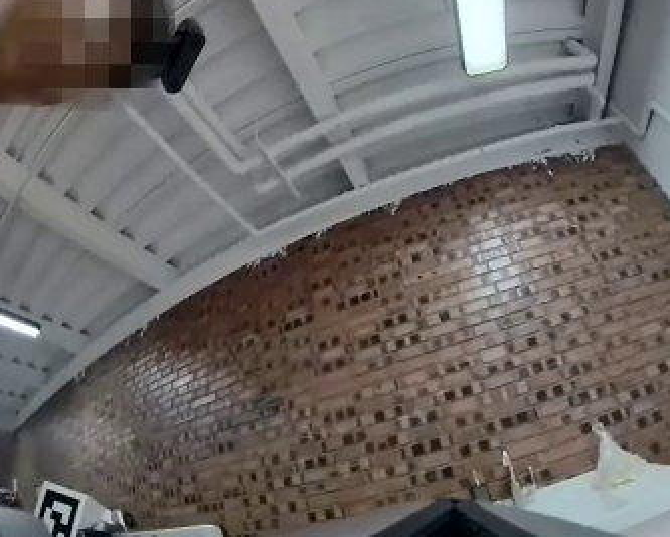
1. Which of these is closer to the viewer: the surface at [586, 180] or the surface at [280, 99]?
the surface at [586, 180]
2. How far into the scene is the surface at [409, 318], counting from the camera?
about 138 cm
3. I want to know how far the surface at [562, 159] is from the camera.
about 145 cm
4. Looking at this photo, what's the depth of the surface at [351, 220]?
about 190 cm
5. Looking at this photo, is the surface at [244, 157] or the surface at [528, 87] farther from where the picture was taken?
the surface at [244, 157]
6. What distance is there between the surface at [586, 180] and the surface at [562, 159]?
about 21 cm
